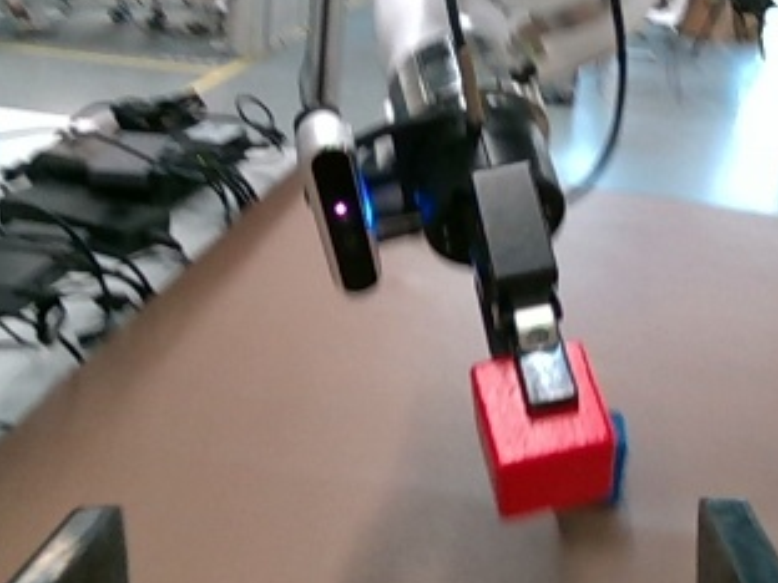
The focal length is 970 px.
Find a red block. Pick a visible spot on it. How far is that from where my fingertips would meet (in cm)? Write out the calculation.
Where the fingertips would meet: pixel (416, 521), depth ≈ 16.4 cm
Red block: pixel (549, 462), depth ≈ 46.2 cm
Ahead = object depth - fingertip depth = 46.2 - 16.4 = 29.8 cm
Right of the fingertips ≈ 4.5 cm
Down from the fingertips ≈ 8.4 cm
Distance = √(ahead² + right² + down²) = √(29.8² + 4.5² + 8.4²) = 31.3 cm
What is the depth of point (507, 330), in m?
0.515
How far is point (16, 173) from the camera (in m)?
1.193
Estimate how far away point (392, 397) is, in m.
0.832
